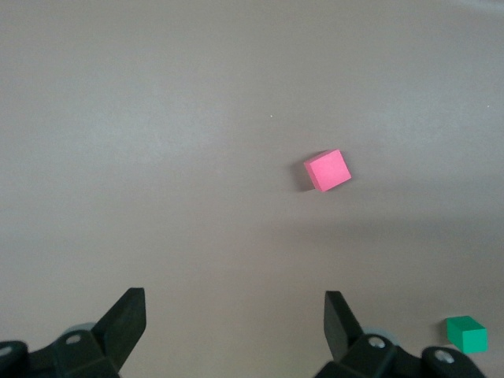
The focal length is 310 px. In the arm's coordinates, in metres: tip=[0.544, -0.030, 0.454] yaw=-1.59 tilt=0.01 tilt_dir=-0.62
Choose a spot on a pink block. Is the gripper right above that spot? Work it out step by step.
Pink block: at (327, 171)
Going straight down, the gripper lands at: (248, 205)
Gap right in the image ≈ 0.147 m
Gap up in the image ≈ 0.066 m
Image right, in the arm's axes = (cos(yaw), sin(yaw)) = (cos(-1.59), sin(-1.59)) = (-0.019, -1.000)
Image up, in the arm's axes = (-sin(yaw), cos(yaw)) = (1.000, -0.019)
Move = gap right × image right + gap up × image up = 0.147 × (-0.019, -1.000) + 0.066 × (1.000, -0.019) = (0.063, -0.148) m
Target = tip + move = (0.544, -0.030) + (0.063, -0.148) = (0.607, -0.178) m
Distance to move = √(0.063² + (-0.148)²) = 0.161 m
Lined up (within 0.02 m)? 0.161 ≥ 0.02, so no
